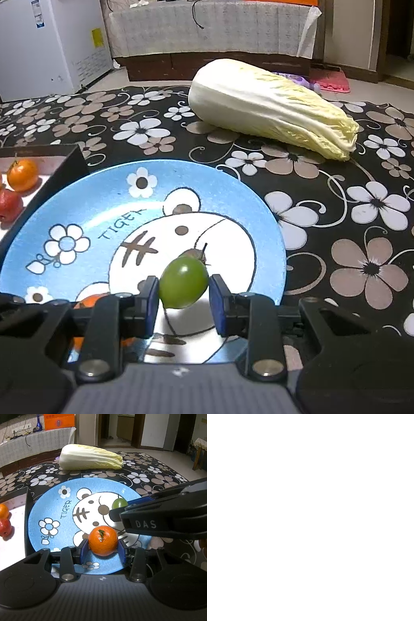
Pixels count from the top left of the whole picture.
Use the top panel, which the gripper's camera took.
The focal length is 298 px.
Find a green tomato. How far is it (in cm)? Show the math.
Location: (183, 287)
Edge pixels: (183, 254), (183, 309)
Apparent size = 309 - 254 = 55 px
True size ~ 2.8 cm
Distance = focal length * true size / apparent size = 298 * 2.8 / 55 = 15.2 cm
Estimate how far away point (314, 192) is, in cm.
26.5
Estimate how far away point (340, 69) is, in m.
1.639
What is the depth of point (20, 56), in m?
1.648
